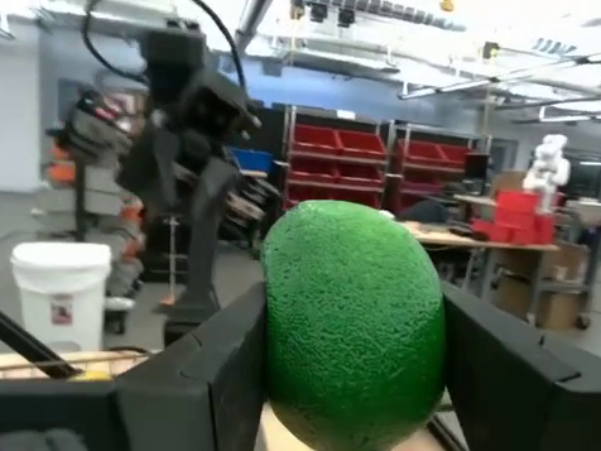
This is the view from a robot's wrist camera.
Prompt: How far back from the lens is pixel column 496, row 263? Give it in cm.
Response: 342.7

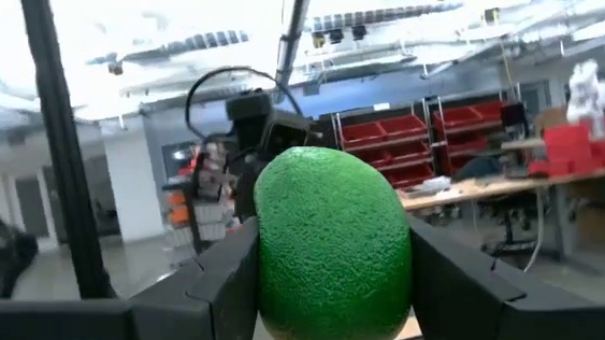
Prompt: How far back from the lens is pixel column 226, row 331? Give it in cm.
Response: 6.7

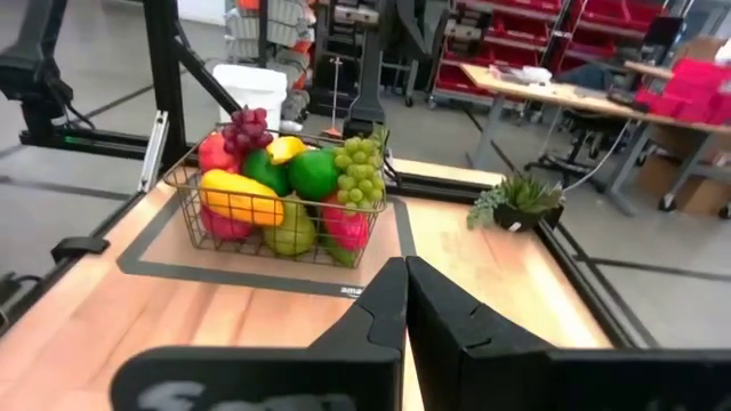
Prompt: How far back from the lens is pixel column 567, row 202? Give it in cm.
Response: 283.0

